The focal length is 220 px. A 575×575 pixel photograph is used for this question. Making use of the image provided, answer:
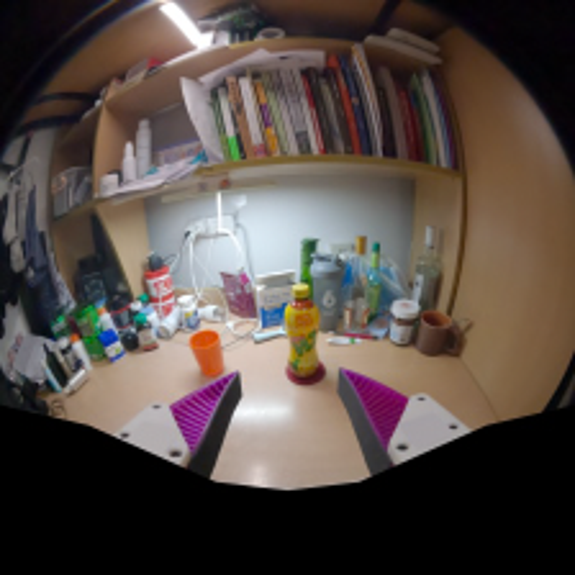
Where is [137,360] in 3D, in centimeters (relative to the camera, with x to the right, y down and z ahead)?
(-44.3, 21.8, 51.7)

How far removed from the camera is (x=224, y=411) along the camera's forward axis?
0.105m

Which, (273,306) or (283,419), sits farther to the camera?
(273,306)

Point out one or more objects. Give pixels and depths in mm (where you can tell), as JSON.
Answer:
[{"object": "wooden side panel", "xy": [504, 232]}, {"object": "orange cup", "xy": [209, 352], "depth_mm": 456}, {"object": "pale desk", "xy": [288, 424], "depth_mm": 362}, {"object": "small bottle", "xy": [304, 334], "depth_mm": 423}]

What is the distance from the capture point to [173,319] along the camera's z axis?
2.117 feet

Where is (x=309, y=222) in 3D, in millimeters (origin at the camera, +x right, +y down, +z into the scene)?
(77, -242, 822)

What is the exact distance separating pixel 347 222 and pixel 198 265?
62.2 centimetres

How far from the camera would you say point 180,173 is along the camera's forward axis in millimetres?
373

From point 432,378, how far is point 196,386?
22.01 inches

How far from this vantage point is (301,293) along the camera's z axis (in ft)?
1.335

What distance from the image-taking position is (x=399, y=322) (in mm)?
538

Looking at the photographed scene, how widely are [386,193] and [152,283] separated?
93.2cm

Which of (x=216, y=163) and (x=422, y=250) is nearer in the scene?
(x=216, y=163)

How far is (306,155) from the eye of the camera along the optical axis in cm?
40.2

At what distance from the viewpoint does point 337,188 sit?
0.772 m

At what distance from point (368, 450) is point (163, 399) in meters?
0.492

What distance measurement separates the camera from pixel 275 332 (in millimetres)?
641

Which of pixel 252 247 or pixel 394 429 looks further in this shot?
pixel 252 247
